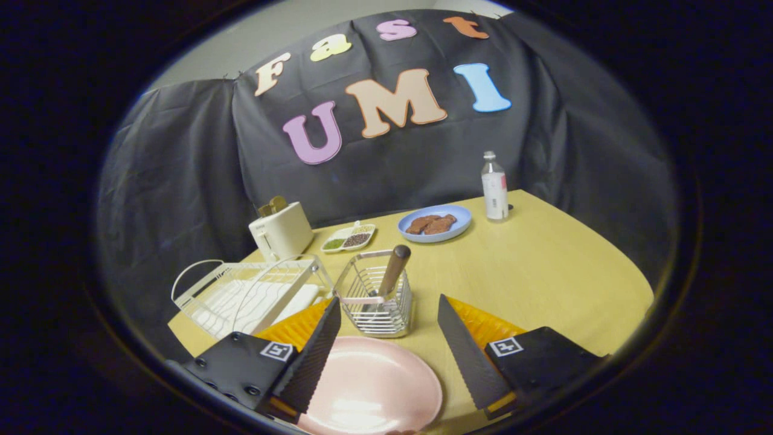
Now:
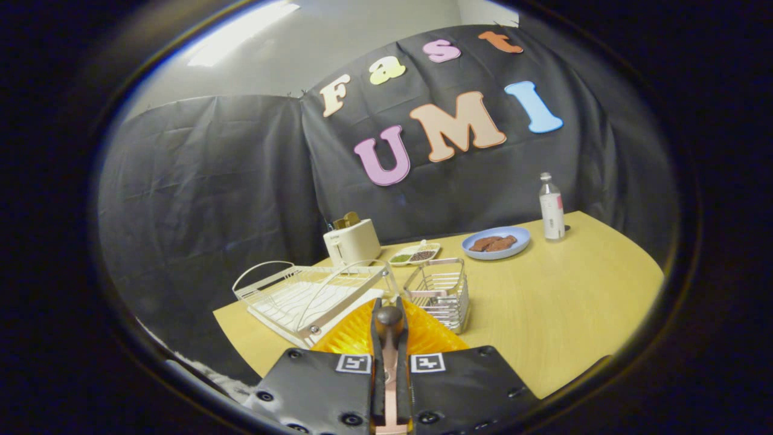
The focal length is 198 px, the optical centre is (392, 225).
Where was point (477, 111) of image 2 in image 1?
[419, 87]
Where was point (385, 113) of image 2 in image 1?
[320, 89]
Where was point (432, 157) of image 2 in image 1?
[366, 133]
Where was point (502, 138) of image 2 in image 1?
[443, 114]
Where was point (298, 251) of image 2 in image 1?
[227, 241]
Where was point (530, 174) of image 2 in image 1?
[470, 151]
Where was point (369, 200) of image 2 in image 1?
[298, 180]
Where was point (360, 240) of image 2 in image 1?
[288, 227]
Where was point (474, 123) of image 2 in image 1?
[415, 99]
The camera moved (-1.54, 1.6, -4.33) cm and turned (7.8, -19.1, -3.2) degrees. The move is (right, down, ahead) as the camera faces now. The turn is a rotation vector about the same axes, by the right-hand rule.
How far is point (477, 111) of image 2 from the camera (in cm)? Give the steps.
In image 1: (419, 87)
Lens distortion: too large to triangulate
Depth ≈ 64.6 cm
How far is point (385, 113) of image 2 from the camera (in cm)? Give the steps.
In image 1: (320, 89)
Lens distortion: too large to triangulate
Depth ≈ 85.6 cm
